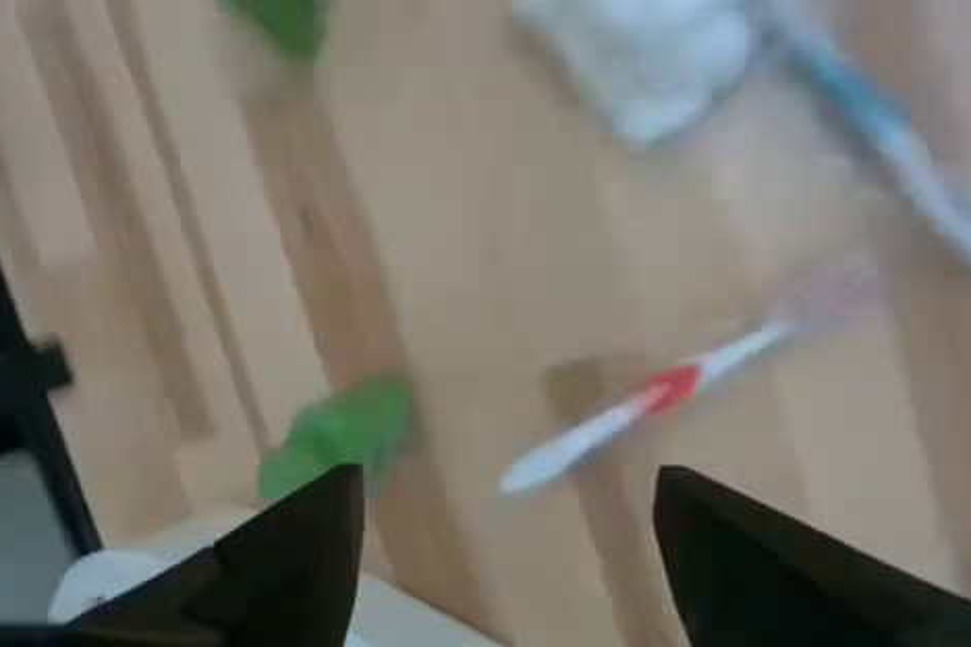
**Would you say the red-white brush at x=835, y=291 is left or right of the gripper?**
right

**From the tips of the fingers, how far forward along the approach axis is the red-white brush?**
around 5.9 inches

